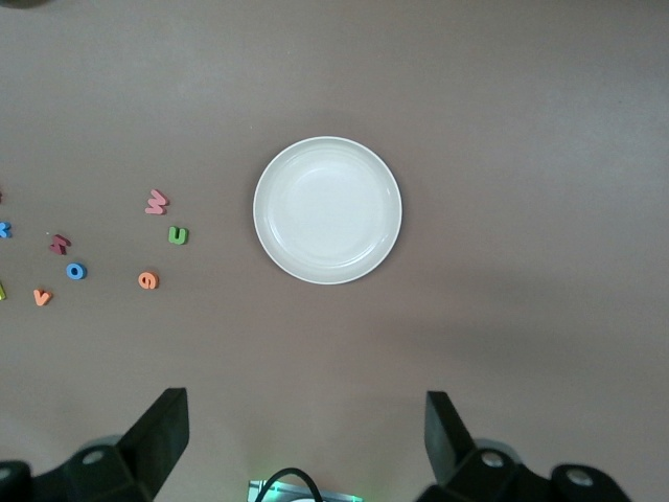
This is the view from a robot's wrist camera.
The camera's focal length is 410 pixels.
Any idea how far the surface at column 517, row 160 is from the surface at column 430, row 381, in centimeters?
34.4 centimeters
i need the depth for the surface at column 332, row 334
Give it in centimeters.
60.8 centimeters
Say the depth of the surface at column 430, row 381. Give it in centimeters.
61.8 centimeters
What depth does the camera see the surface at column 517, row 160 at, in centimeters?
53.9 centimeters
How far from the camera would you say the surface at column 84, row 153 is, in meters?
0.560 meters
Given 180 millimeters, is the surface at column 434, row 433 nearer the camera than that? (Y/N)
Y
